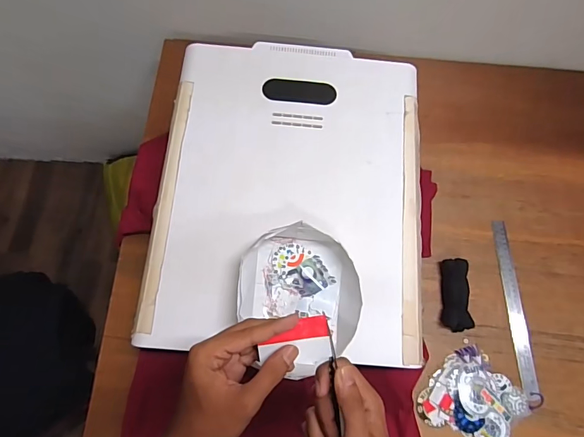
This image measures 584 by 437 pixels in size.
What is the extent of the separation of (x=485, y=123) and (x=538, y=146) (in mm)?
121

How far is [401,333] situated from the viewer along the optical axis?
22.42 inches

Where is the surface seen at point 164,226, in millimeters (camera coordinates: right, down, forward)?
(-188, 12, 598)

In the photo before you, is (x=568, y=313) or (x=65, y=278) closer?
(x=568, y=313)

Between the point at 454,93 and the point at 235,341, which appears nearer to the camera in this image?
the point at 235,341

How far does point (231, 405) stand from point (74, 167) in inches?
61.29

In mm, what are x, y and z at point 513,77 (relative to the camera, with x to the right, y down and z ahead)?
(492, -314, 897)

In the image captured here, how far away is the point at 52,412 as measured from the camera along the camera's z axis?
1.043 m

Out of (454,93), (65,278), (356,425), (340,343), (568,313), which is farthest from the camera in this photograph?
(65,278)

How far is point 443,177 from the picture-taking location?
0.838 meters

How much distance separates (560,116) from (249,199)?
724mm

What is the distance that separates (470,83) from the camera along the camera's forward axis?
90.2cm

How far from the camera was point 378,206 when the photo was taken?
626mm

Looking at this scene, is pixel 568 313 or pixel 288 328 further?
pixel 568 313

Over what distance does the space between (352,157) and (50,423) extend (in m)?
1.029

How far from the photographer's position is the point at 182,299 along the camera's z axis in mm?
568

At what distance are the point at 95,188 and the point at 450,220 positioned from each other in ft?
4.558

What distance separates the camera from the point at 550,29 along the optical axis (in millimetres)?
832

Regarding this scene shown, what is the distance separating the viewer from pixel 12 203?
1.630 m

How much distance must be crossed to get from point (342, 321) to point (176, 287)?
238 millimetres

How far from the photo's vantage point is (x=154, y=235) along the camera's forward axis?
59.6cm

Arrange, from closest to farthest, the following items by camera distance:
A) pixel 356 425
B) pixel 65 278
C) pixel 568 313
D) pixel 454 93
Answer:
1. pixel 356 425
2. pixel 568 313
3. pixel 454 93
4. pixel 65 278

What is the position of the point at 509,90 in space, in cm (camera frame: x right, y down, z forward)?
(48.0, -28.3, 89.4)
